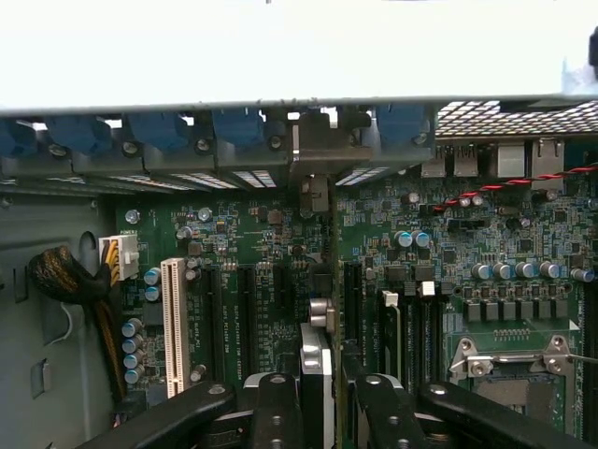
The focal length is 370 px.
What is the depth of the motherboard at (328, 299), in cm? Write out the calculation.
Real span ~ 27.5 cm
Edge pixels: (122, 295), (582, 305)
Span in pixels = sqrt((582 - 122)**2 + (305 - 295)**2) = 460 px
Distance from the camera = focal length * real span / span in pixels = 370 * 27.5 / 460 = 22.1 cm
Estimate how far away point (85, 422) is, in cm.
19.0
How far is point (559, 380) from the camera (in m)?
0.22
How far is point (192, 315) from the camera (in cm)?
21.6
